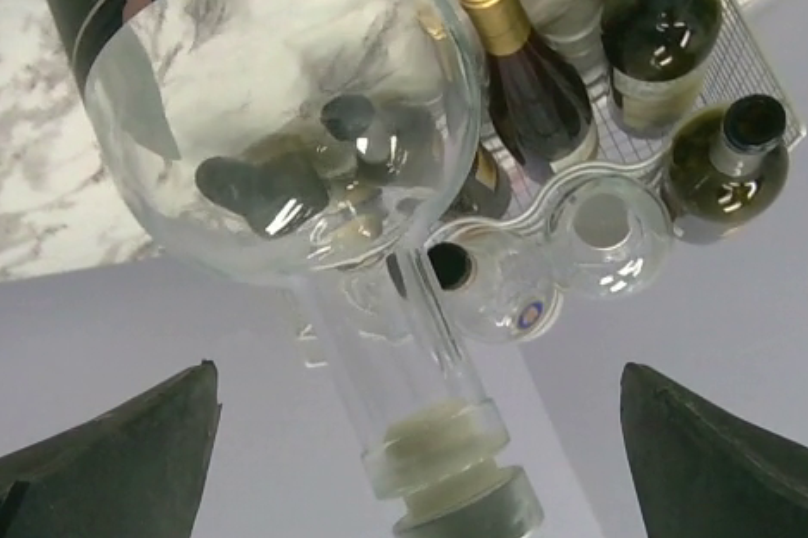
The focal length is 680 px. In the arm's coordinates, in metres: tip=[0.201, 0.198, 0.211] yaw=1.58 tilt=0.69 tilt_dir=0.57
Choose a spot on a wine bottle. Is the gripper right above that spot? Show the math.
Wine bottle: at (729, 157)
Going straight down, the gripper lands at: (419, 375)
Error right in the picture ≈ 0.189 m
Error up in the picture ≈ -0.201 m (as if seen from straight overhead; perspective puts the point's pixel above the landing spot)
Picture right, in the arm's axes = (cos(yaw), sin(yaw)) = (cos(1.58), sin(1.58)) = (-0.009, 1.000)
Picture up, in the arm's axes = (-sin(yaw), cos(yaw)) = (-1.000, -0.009)
Move = error right × picture right + error up × picture up = 0.189 × (-0.009, 1.000) + (-0.201) × (-1.000, -0.009) = (0.199, 0.191) m
Goal = tip + move = (0.201, 0.198) + (0.199, 0.191) = (0.400, 0.389) m
Distance to move = √(0.199² + 0.191²) = 0.276 m
Lined up (within 0.02 m)? 0.276 ≥ 0.02, so no
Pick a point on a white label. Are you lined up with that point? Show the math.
White label: at (650, 106)
Going straight down, the gripper lands at: (419, 375)
Error right in the picture ≈ 0.215 m
Error up in the picture ≈ -0.314 m (as if seen from straight overhead; perspective puts the point's pixel above the landing spot)
Picture right, in the arm's axes = (cos(yaw), sin(yaw)) = (cos(1.58), sin(1.58)) = (-0.009, 1.000)
Picture up, in the arm's axes = (-sin(yaw), cos(yaw)) = (-1.000, -0.009)
Move = error right × picture right + error up × picture up = 0.215 × (-0.009, 1.000) + (-0.314) × (-1.000, -0.009) = (0.312, 0.218) m
Goal = tip + move = (0.201, 0.198) + (0.312, 0.218) = (0.513, 0.416) m
Distance to move = √(0.312² + 0.218²) = 0.381 m
Lined up (within 0.02 m)? 0.381 ≥ 0.02, so no
